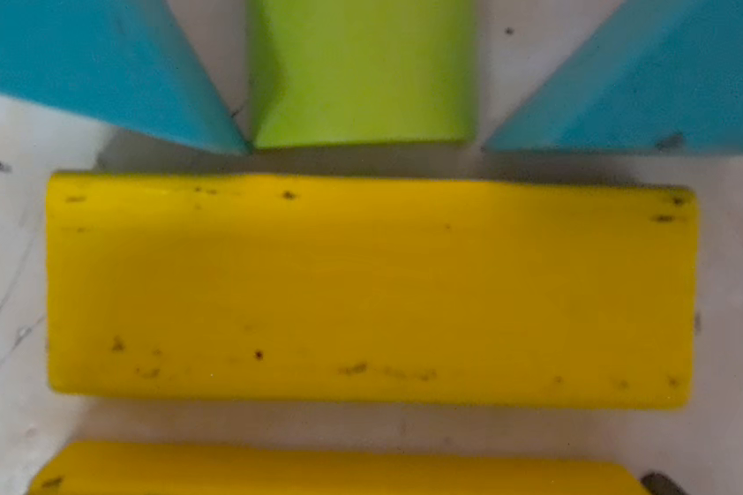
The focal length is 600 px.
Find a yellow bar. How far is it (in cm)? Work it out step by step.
Location: (367, 296)
Edge pixels: (47, 283), (694, 298)
Size in the image = √((694 - 47)² + (298 - 283)²) = 647 px
True size ≈ 9.0 cm
Distance from the camera = focal length · true size / size in the image = 600 · 9.0 / 647 = 8.3 cm
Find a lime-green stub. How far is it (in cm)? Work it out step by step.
Location: (358, 23)
Edge pixels: (247, 24), (476, 18)
Size in the image = √((476 - 247)² + (24 - 18)²) = 229 px
True size ≈ 3.3 cm
Distance from the camera = focal length · true size / size in the image = 600 · 3.3 / 229 = 8.6 cm
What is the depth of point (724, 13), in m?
0.067
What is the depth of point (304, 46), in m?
0.082
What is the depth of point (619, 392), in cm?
8.3
